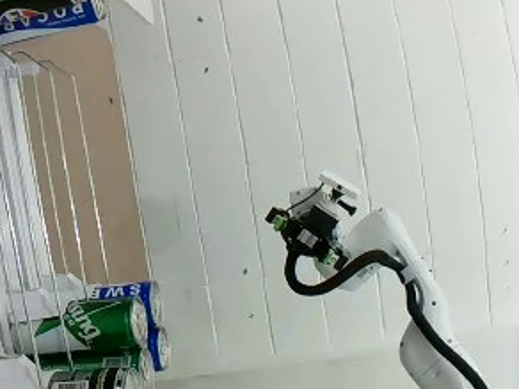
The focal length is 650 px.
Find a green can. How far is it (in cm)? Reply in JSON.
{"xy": [89, 325], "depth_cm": 61.3}
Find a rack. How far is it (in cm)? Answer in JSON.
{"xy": [7, 166], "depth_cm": 68.3}
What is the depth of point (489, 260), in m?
1.94
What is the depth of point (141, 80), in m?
2.08
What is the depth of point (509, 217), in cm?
191.7
